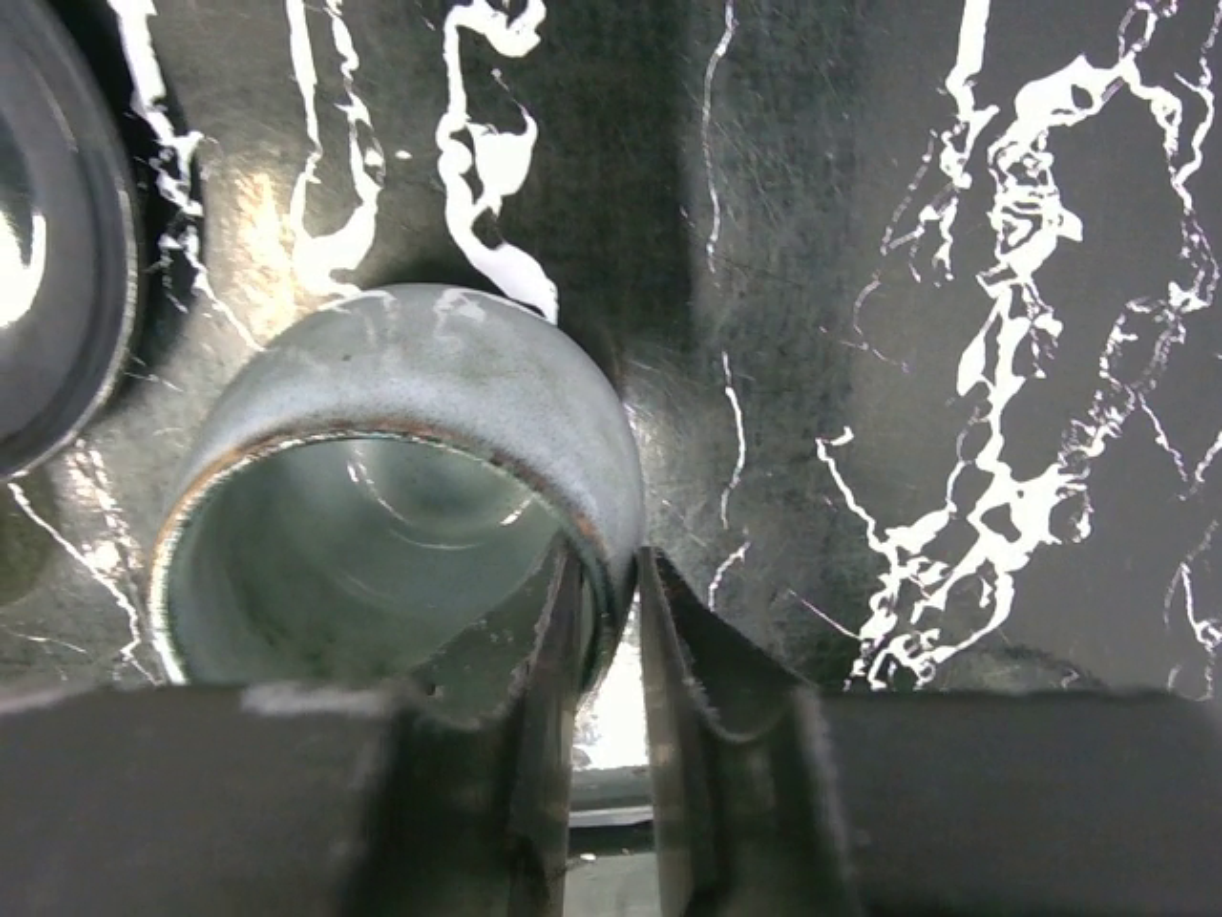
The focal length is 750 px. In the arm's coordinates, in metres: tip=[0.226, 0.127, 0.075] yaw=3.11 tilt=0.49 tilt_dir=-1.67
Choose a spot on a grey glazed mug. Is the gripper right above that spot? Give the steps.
Grey glazed mug: at (384, 486)
Where the gripper would land: (609, 564)
Error right in the image ≈ -0.060 m
Error up in the image ≈ -0.007 m (measured in the arm's xy plane; from this camera angle, the point appears above the landing spot)
Image right, in the arm's axes = (cos(yaw), sin(yaw)) = (cos(3.11), sin(3.11)) = (-1.000, 0.032)
Image up, in the arm's axes = (-sin(yaw), cos(yaw)) = (-0.032, -1.000)
Move = error right × image right + error up × image up = -0.060 × (-1.000, 0.032) + (-0.007) × (-0.032, -1.000) = (0.060, 0.005) m
Target = tip + move = (0.226, 0.127) + (0.060, 0.005) = (0.286, 0.132) m
Length of the move = √(0.060² + 0.005²) = 0.060 m
Lined up (within 0.02 m)? 0.060 ≥ 0.02, so no
